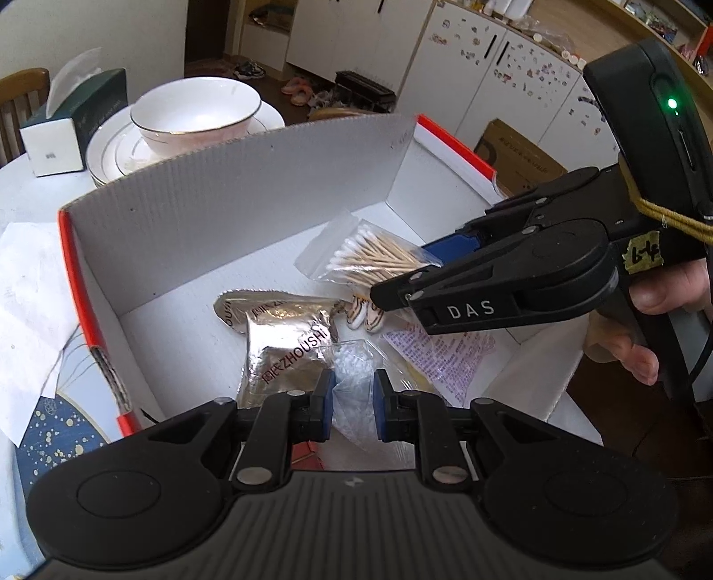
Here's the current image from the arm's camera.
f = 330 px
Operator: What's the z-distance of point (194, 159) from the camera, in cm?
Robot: Depth: 15.9 cm.
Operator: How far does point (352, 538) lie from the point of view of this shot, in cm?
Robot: The camera is 4.4 cm from point (352, 538).
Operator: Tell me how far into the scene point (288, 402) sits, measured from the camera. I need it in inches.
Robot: Roughly 3.8 in from the viewpoint.
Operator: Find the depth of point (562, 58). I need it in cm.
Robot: About 101.4 cm.
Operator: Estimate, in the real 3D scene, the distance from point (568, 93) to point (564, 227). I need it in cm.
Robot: Just about 162.3 cm.
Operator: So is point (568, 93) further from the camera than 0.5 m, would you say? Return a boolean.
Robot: true
